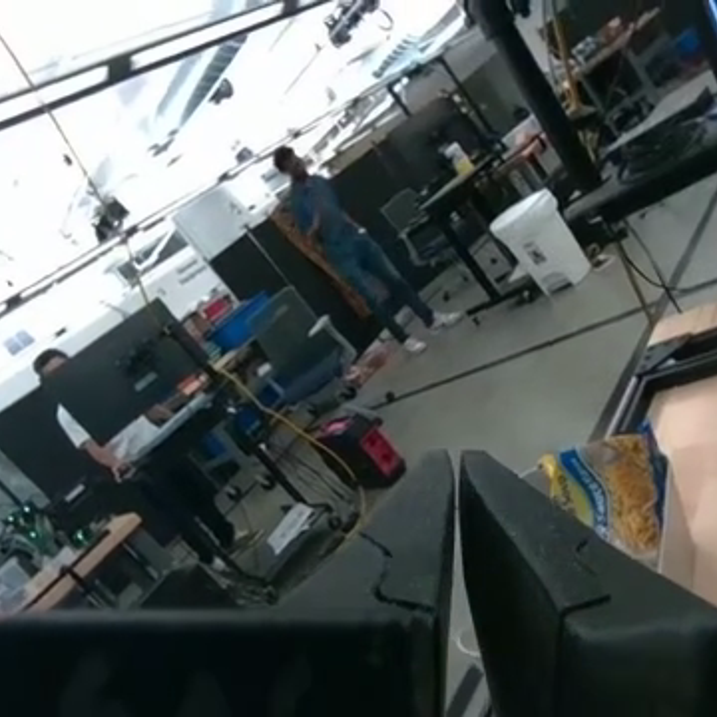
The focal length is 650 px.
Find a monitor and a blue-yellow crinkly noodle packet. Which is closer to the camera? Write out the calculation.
Monitor: pixel (118, 379), depth ≈ 297.6 cm
Blue-yellow crinkly noodle packet: pixel (604, 475), depth ≈ 51.0 cm
Depths: 51.0 < 297.6
Answer: blue-yellow crinkly noodle packet
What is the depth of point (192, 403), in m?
3.11
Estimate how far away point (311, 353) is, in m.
4.25
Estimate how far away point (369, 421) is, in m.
3.41
